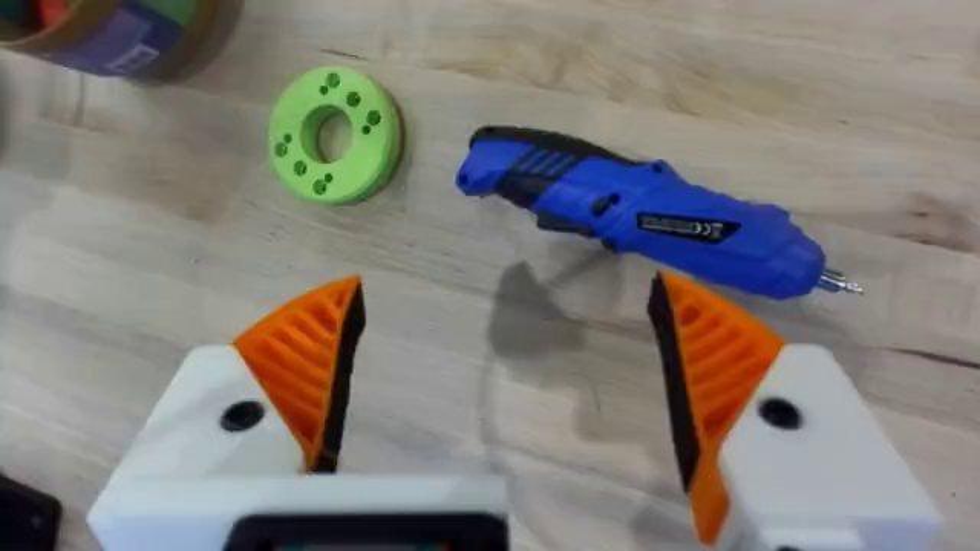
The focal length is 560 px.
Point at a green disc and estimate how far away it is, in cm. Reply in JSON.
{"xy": [331, 91], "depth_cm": 35.8}
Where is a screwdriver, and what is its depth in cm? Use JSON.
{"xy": [601, 196], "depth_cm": 28.5}
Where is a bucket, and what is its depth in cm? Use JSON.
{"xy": [130, 39], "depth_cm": 34.7}
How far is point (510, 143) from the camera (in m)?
0.31
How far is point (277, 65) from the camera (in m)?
0.39
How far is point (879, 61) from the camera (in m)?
0.31
